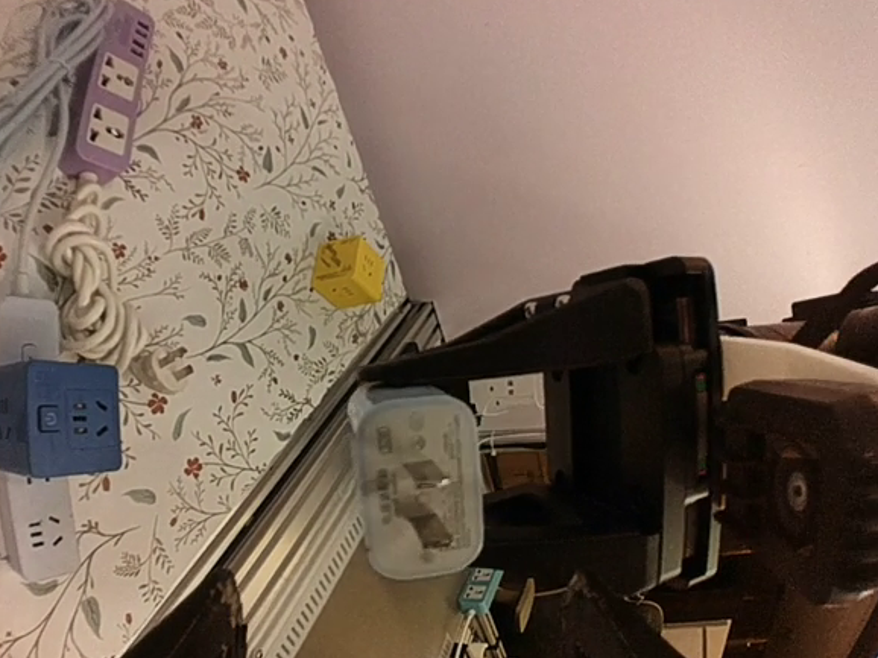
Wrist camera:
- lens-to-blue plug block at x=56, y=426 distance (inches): 8.5
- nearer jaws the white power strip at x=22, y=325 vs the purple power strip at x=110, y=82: white power strip
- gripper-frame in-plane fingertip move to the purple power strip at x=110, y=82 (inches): 8.7 left, 4.9 up
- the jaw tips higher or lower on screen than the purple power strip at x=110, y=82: lower
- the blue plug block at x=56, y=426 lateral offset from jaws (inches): 6.8 left
